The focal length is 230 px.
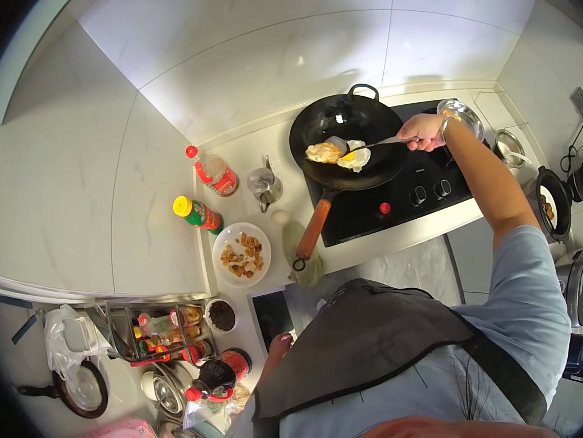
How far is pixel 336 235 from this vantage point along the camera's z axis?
97.7cm

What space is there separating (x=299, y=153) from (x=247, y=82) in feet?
1.038

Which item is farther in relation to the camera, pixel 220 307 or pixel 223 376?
pixel 220 307

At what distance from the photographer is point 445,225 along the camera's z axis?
0.644 metres

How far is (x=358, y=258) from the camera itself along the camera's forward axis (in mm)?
644

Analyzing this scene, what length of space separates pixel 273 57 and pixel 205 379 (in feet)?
3.030

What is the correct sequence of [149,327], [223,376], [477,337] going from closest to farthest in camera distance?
1. [477,337]
2. [223,376]
3. [149,327]

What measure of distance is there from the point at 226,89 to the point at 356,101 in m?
0.437

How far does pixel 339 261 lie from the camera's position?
0.644 metres

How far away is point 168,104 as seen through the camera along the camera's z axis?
2.094 feet

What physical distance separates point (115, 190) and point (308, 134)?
56.8cm

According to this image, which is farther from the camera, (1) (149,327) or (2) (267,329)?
(2) (267,329)

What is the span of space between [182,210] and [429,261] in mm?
1471

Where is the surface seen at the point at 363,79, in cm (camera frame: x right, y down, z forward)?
(26.0, -52.1, 68.7)

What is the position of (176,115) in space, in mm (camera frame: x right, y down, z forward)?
(-435, -379, 689)

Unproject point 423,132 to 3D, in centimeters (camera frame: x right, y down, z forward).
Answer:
(26.2, -17.4, 36.9)

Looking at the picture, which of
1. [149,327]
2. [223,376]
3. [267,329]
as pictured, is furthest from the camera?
[267,329]

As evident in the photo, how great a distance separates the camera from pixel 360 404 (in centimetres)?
17.0

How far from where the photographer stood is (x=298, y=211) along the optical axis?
0.719 m

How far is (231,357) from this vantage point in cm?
56.7

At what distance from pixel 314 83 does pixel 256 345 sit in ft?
3.022

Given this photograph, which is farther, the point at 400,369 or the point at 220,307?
the point at 220,307

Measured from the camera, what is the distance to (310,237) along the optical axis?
18.81 inches
